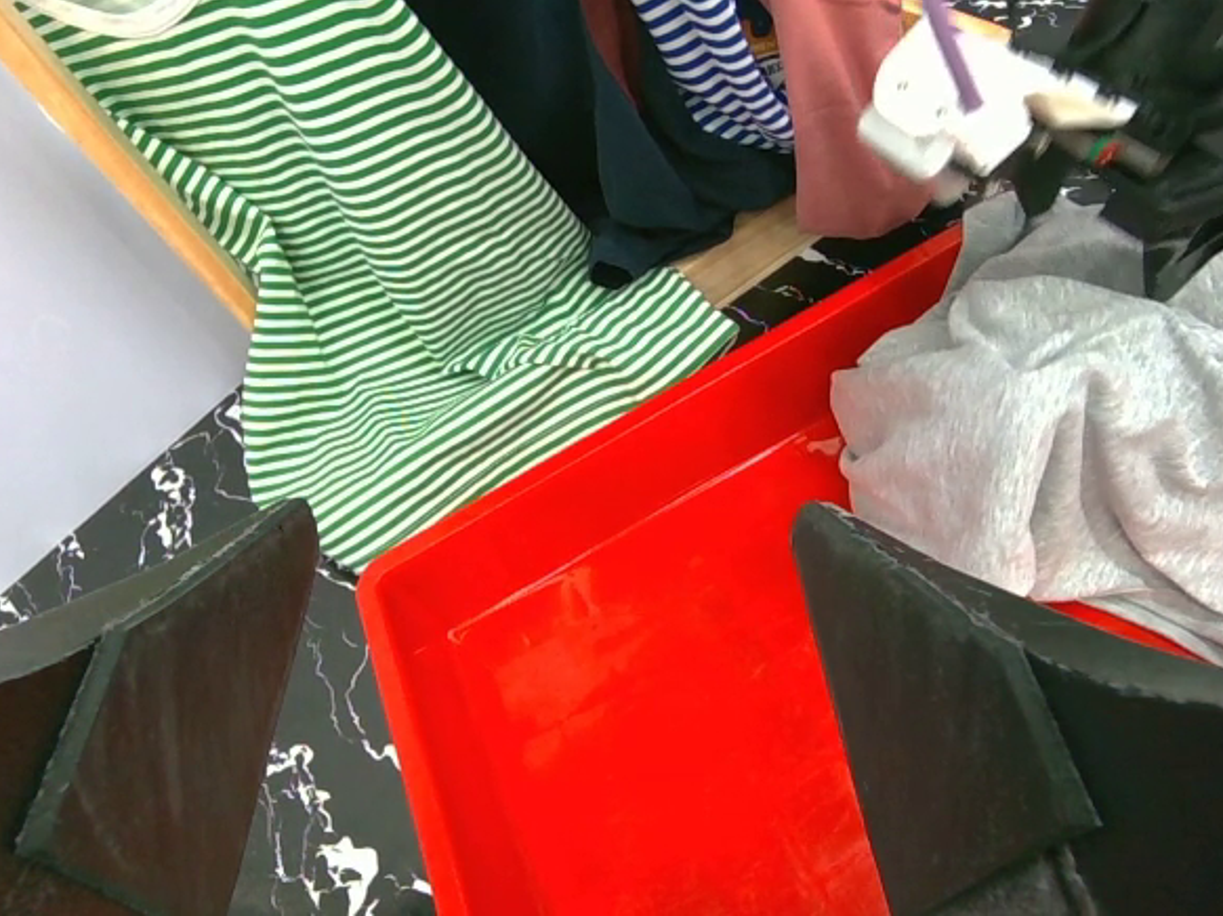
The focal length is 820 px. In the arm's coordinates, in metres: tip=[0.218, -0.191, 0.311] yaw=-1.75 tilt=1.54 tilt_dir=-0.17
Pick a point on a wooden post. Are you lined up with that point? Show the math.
Wooden post: at (34, 59)
Spot straight below the gripper: (786, 852)
Gap right in the picture ≈ -0.278 m
Gap up in the picture ≈ 0.313 m
Picture right, in the arm's axes = (cos(yaw), sin(yaw)) = (cos(-1.75), sin(-1.75)) = (-0.178, -0.984)
Picture up, in the arm's axes = (-sin(yaw), cos(yaw)) = (0.984, -0.178)
Move = gap right × picture right + gap up × picture up = -0.278 × (-0.178, -0.984) + 0.313 × (0.984, -0.178) = (0.357, 0.218) m
Target = tip + move = (0.218, -0.191) + (0.357, 0.218) = (0.575, 0.027) m
Length of the move = √(0.357² + 0.218²) = 0.418 m
Lined up (within 0.02 m)? 0.418 ≥ 0.02, so no
